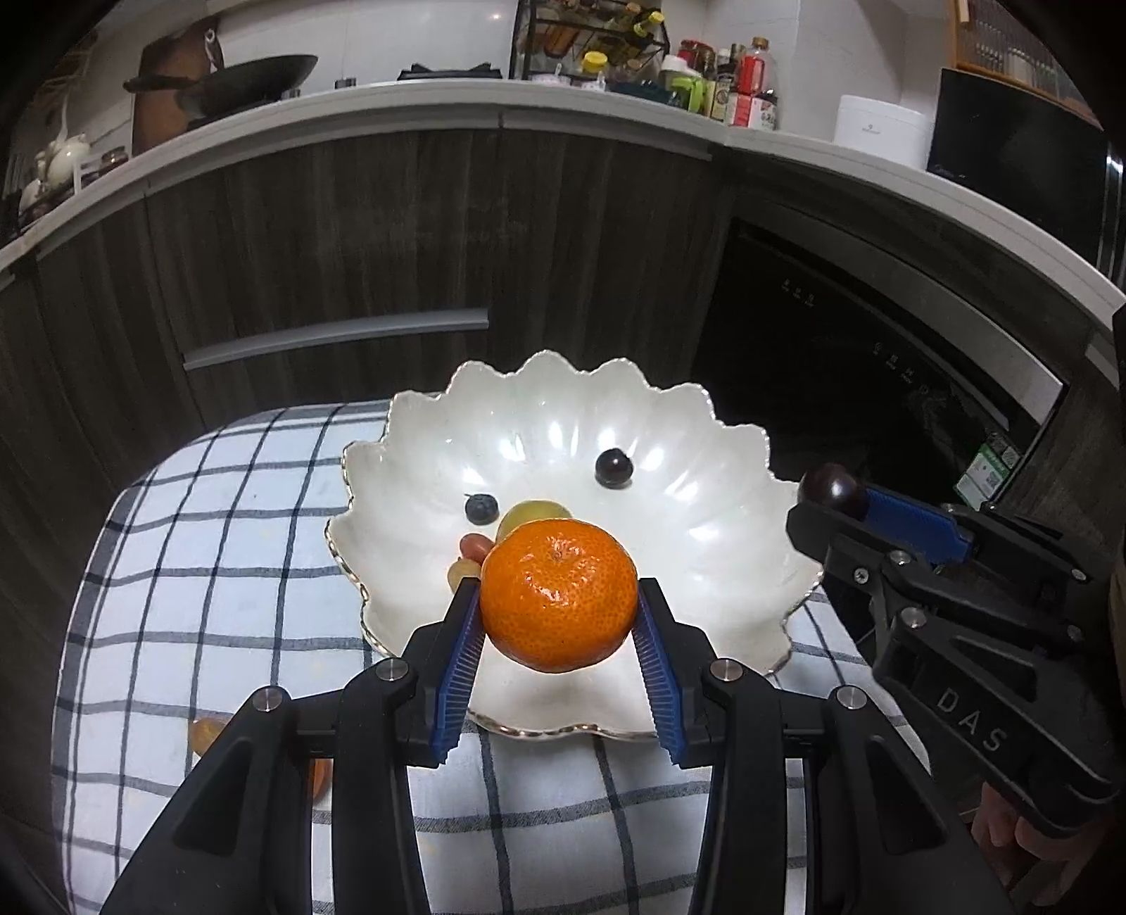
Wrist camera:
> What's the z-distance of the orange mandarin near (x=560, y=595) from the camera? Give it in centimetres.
Roughly 9.9 centimetres from the viewpoint.
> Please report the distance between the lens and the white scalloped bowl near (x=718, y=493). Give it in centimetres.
About 29.6 centimetres.
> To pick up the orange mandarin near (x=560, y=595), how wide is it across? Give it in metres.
About 0.040 metres, judging by the image.
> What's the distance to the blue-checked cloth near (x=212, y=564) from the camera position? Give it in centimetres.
I'd say 23.3 centimetres.
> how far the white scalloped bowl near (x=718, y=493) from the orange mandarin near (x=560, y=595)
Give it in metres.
Close to 0.229 metres.
